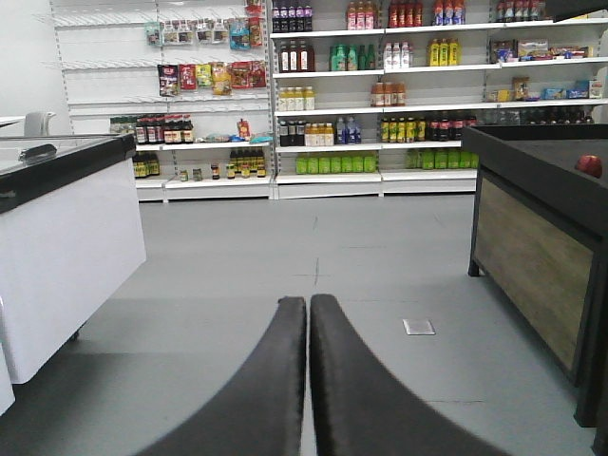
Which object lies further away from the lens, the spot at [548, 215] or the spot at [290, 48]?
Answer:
the spot at [290, 48]
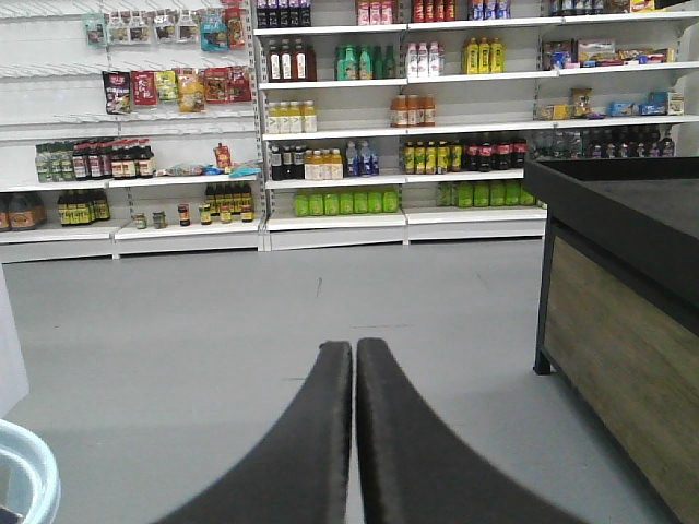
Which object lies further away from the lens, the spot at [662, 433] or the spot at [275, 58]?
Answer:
the spot at [275, 58]
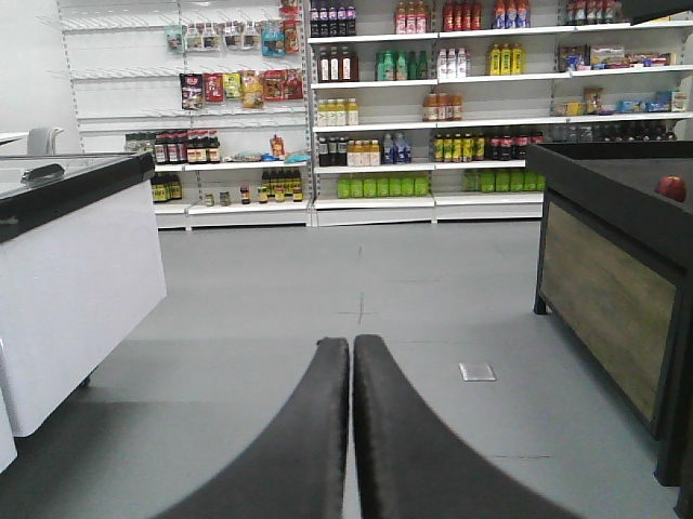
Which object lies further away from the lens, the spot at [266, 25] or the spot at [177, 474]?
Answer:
the spot at [266, 25]
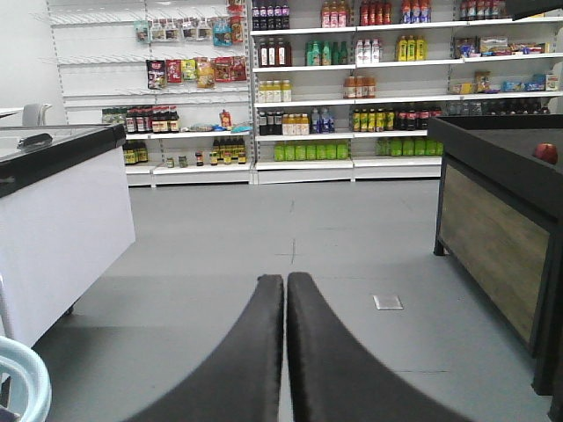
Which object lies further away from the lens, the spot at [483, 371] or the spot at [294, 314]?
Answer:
the spot at [483, 371]
